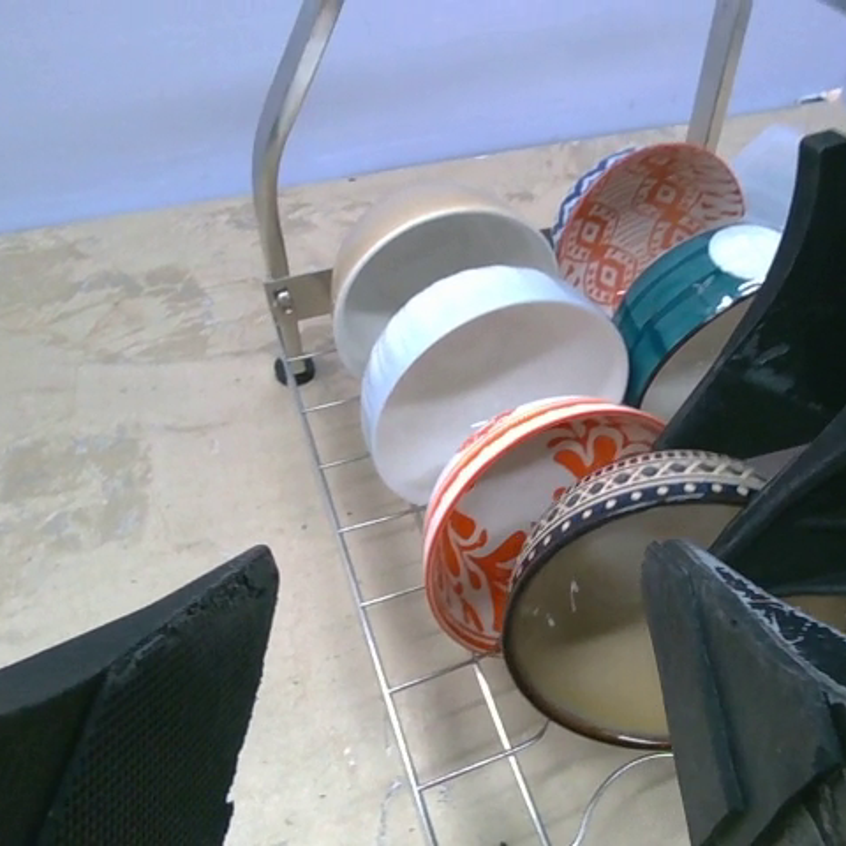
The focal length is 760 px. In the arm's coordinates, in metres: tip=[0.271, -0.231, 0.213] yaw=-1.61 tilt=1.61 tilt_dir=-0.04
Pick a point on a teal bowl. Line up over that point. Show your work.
Teal bowl: at (686, 300)
Where the gripper would land: below the picture
Gap right in the picture ≈ 0.084 m
Gap up in the picture ≈ 0.174 m
Picture right, in the arm's axes = (cos(yaw), sin(yaw)) = (cos(-1.61), sin(-1.61)) = (-0.039, -0.999)
Picture up, in the arm's axes = (-sin(yaw), cos(yaw)) = (0.999, -0.039)
Move = gap right · picture right + gap up · picture up = 0.084 · (-0.039, -0.999) + 0.174 · (0.999, -0.039) = (0.171, -0.091) m
New position = tip + move = (0.271, -0.231) + (0.171, -0.091) = (0.442, -0.322) m
Distance to move = √(0.171² + (-0.091)²) = 0.194 m
Lined up already (within 0.02 m)? 0.194 ≥ 0.02, so no
